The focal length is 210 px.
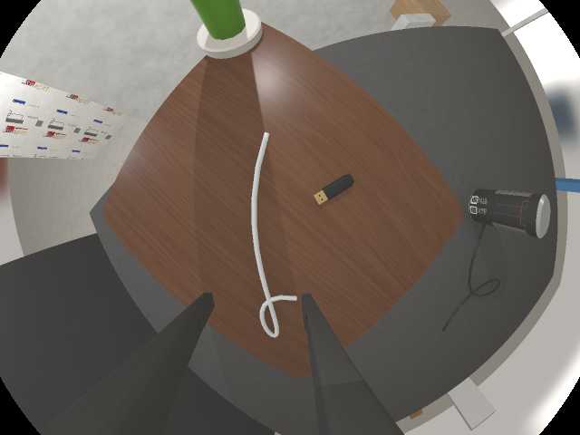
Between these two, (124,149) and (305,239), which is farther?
(124,149)

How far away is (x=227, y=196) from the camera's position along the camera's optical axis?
233mm

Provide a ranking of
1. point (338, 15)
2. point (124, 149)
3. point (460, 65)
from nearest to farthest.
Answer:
1. point (460, 65)
2. point (338, 15)
3. point (124, 149)

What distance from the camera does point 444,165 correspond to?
228 mm

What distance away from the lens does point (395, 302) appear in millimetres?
256

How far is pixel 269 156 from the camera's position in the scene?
0.745ft

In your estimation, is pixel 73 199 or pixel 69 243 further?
pixel 73 199

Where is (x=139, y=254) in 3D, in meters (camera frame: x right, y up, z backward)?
(-0.223, -0.054, -0.245)

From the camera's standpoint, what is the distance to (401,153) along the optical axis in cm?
22.6

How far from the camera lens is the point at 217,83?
21.2 centimetres

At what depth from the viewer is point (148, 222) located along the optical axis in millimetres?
238

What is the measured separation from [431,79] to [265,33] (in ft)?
0.82

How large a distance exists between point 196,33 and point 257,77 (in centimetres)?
38.4

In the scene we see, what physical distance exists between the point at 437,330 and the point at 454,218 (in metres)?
0.21

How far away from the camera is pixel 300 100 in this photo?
217mm

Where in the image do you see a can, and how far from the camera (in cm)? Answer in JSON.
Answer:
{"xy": [511, 210], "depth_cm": 14.8}

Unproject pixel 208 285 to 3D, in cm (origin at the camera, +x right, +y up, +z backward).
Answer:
(-10.8, -9.1, -25.0)

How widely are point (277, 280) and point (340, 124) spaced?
0.20 m

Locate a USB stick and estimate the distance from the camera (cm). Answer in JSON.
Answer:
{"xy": [334, 188], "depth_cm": 22.4}
